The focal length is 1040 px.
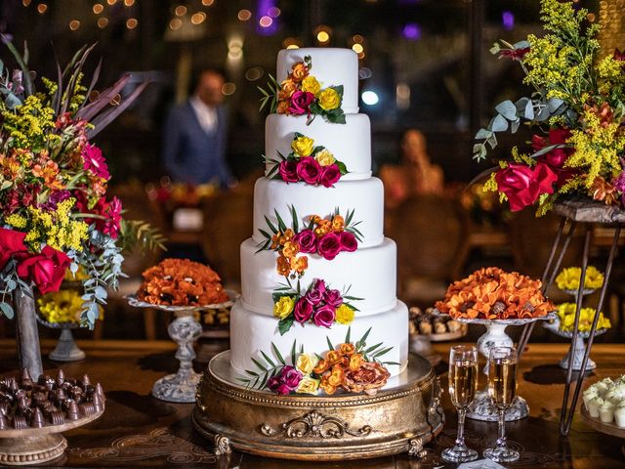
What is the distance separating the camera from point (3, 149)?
3188 millimetres

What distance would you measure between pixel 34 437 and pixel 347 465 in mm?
876

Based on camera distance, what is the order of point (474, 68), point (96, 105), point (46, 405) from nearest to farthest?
point (46, 405)
point (96, 105)
point (474, 68)

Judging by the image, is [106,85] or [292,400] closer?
[292,400]

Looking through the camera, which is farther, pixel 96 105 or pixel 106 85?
pixel 106 85

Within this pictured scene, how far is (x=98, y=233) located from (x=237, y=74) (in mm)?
6621

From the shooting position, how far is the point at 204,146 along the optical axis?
8.70m

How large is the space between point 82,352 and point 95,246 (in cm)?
71

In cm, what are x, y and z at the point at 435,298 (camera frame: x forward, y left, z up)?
(595, -70, -37)

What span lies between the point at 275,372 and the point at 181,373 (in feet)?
2.02

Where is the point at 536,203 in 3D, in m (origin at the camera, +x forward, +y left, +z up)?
(5.60, -1.21, 0.17)

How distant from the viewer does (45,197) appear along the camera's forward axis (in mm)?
3182

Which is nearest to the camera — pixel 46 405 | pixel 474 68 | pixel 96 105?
pixel 46 405

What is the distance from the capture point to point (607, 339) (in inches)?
188

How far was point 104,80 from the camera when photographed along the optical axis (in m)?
9.72

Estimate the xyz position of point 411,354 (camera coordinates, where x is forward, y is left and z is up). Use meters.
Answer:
(3.46, -0.33, -0.40)

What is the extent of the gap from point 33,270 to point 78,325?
907 millimetres

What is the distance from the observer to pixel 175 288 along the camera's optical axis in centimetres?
359

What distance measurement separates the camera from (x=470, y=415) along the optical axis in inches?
131

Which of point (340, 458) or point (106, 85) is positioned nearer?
point (340, 458)

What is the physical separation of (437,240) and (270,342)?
9.78 ft

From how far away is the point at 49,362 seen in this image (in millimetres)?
3928

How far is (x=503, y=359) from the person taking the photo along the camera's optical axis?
283 cm
